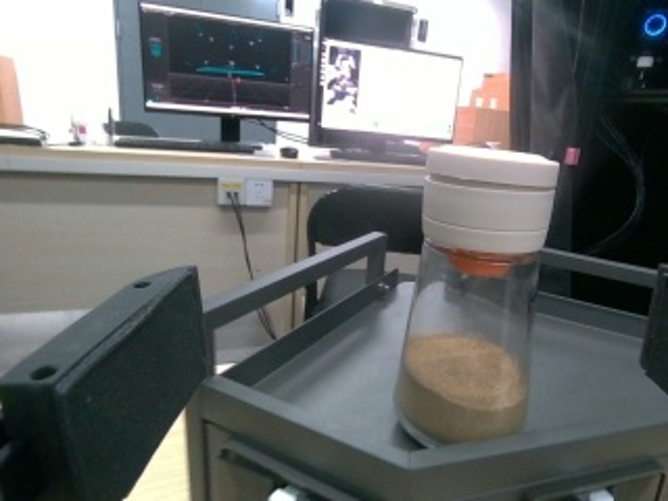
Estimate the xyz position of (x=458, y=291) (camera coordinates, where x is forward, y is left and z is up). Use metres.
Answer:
(0.205, -0.058, -0.019)

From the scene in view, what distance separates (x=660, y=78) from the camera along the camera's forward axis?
1.274 metres

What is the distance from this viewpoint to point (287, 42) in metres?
1.762

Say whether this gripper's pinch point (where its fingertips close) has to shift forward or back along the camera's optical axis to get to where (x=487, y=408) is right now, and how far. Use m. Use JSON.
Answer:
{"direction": "forward", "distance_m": 0.098}

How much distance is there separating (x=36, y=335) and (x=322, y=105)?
136.5 centimetres

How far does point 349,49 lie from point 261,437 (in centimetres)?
178.6

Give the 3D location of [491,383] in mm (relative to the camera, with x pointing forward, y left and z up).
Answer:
(209, -75, -63)

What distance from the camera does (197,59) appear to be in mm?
1691

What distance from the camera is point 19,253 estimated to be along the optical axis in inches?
55.47

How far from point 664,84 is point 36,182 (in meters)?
1.867

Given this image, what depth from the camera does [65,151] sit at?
135.2 centimetres

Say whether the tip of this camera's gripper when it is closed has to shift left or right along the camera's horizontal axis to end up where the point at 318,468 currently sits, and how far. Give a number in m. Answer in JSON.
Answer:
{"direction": "left", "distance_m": 0.028}

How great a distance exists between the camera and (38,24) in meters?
3.330

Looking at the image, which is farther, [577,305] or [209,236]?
[209,236]

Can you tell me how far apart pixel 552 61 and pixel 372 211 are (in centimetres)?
89.5

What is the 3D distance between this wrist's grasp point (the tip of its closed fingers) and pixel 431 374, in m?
0.123

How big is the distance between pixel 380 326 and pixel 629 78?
146.2 cm

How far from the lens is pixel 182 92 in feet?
5.596

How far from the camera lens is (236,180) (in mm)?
1514

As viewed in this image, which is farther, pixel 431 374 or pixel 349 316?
pixel 349 316

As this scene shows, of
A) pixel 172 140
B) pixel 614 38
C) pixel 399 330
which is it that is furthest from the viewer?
pixel 172 140

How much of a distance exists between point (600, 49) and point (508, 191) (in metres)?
1.512

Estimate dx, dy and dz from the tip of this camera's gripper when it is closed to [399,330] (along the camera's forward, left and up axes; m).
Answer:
(0.248, -0.032, -0.058)

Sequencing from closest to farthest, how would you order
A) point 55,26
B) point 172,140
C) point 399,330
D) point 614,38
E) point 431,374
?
point 431,374 < point 399,330 < point 614,38 < point 172,140 < point 55,26

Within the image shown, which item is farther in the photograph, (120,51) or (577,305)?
(120,51)

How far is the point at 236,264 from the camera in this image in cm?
159.8

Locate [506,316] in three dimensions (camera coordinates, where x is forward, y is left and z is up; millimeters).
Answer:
(205, -81, -31)
